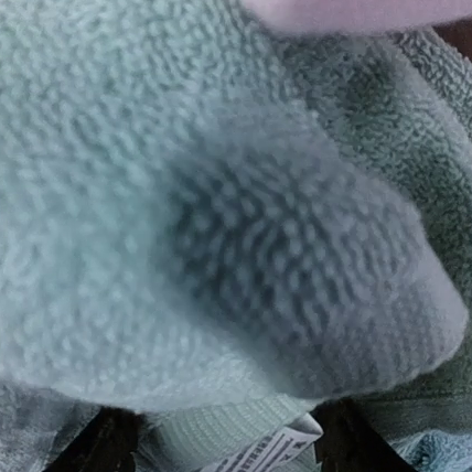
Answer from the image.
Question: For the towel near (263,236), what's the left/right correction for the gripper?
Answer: Roughly 0.4 centimeters right.

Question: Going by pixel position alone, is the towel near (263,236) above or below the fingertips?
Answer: The towel near (263,236) appears above the fingertips in the photo.

